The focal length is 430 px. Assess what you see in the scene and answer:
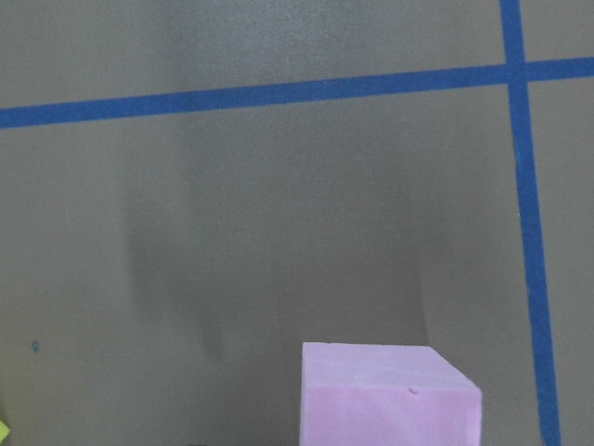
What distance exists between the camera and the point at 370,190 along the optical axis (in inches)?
8.32

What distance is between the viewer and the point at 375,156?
21.2 centimetres

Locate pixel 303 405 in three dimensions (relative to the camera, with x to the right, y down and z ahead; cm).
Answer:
(0.2, 5.9, 13.8)

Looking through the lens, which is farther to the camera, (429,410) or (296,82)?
(296,82)

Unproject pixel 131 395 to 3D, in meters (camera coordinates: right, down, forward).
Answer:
(-0.081, 0.085, 0.210)

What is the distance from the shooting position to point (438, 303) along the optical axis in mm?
211

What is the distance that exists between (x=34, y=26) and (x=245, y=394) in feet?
0.689

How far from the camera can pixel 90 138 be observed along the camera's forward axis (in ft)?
0.694

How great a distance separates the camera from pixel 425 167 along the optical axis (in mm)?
212

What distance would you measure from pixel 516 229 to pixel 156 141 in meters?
0.183

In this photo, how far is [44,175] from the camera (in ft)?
0.693

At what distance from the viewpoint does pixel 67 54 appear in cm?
21.2

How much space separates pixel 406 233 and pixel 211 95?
11.8 cm

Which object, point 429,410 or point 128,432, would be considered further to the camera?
point 128,432

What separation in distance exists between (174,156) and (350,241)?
0.096m

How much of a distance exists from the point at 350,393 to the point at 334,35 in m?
0.165

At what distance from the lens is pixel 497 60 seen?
0.212m

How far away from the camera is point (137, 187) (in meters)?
0.211

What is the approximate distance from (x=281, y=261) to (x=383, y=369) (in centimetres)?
7.5

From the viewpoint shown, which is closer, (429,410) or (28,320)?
(429,410)

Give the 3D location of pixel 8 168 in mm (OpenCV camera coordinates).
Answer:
(-143, -26, 211)
